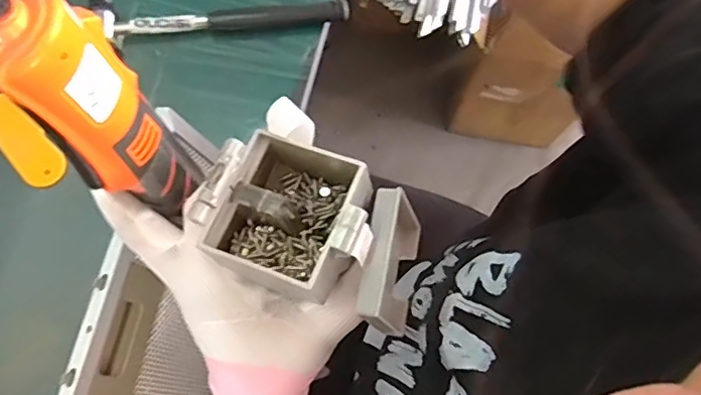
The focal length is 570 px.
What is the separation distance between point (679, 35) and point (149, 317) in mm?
348

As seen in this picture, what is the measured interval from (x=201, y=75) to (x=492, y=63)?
24.05 inches

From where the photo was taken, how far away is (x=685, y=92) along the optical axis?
28.6cm

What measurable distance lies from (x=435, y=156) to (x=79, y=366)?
1.041 m

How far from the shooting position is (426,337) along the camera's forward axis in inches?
14.35

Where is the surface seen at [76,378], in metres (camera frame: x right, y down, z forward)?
(-0.148, 0.097, 0.304)

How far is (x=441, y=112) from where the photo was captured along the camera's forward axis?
1342mm

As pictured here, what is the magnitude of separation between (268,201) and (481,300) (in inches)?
5.88

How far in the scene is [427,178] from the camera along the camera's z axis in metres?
1.277

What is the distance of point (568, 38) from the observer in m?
0.429

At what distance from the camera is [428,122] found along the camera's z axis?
53.16 inches

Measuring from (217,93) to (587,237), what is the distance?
40.7 cm

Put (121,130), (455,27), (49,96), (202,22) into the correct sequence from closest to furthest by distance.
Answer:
(49,96), (121,130), (202,22), (455,27)

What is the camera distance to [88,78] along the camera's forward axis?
8.44 inches

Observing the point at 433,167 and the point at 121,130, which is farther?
the point at 433,167

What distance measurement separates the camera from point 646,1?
0.349 metres

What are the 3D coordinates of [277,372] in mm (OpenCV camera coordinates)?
(-38, 91, 295)

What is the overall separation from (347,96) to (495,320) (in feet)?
3.461

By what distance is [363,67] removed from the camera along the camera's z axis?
1.318 meters

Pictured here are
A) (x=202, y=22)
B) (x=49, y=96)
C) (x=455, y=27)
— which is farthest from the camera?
(x=455, y=27)

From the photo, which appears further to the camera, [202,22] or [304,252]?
[202,22]

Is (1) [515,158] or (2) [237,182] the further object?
(1) [515,158]

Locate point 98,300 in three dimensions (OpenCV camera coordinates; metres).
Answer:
(-0.141, 0.058, 0.316)
